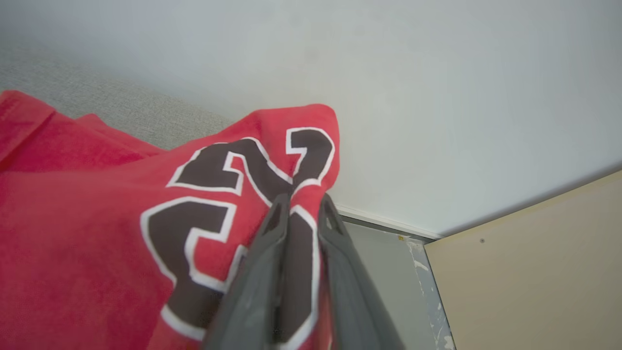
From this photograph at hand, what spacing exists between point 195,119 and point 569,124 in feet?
2.178

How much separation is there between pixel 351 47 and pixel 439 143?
255 mm

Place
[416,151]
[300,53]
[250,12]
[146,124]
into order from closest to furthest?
[146,124] < [250,12] < [300,53] < [416,151]

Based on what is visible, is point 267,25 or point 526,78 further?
point 526,78

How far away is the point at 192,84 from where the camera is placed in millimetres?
324

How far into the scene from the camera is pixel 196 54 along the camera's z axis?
29.5cm

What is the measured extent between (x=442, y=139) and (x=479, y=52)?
15.4 cm

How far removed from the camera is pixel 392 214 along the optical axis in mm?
635

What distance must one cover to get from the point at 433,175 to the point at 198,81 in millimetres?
481

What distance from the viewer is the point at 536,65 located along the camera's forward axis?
33.2 centimetres

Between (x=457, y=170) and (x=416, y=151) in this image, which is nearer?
(x=416, y=151)

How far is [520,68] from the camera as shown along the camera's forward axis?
336 mm

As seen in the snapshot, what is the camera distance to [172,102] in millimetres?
339

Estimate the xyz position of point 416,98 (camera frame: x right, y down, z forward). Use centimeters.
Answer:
(16.4, -14.5, 36.8)

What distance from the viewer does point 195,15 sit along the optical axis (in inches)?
10.31

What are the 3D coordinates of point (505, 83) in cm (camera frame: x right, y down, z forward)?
(30.1, -16.6, 35.6)

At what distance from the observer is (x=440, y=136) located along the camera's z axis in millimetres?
432

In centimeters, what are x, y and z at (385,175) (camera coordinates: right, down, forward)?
(15.8, -3.6, 50.6)

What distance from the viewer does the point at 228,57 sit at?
0.988 feet

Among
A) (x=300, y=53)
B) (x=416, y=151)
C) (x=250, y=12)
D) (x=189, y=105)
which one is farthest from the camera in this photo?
(x=416, y=151)

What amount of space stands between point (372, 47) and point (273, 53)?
0.128m

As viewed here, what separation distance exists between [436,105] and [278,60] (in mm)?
257

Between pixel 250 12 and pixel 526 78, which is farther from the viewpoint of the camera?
pixel 526 78
